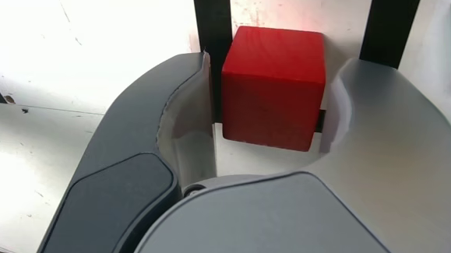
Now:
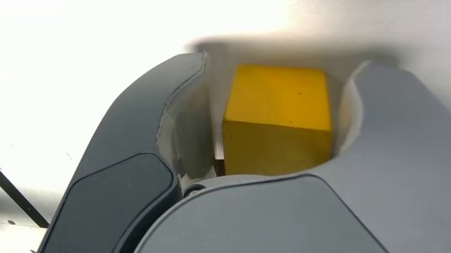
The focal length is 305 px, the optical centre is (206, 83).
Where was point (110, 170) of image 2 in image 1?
on the gripper
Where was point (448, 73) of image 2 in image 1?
out of view
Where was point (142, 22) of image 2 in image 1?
out of view
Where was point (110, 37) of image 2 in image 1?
out of view
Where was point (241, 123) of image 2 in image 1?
moved
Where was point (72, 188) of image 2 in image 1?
on the gripper
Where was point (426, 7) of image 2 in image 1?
out of view
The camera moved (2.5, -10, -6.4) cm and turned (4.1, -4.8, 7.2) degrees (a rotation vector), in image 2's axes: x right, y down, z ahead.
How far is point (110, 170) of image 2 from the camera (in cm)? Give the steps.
In image 1: it moves with the camera, so can't triangulate
Depth ~ 7.3 cm
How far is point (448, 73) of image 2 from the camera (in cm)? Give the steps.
In image 1: out of view, so can't triangulate
Depth ~ 12.4 cm
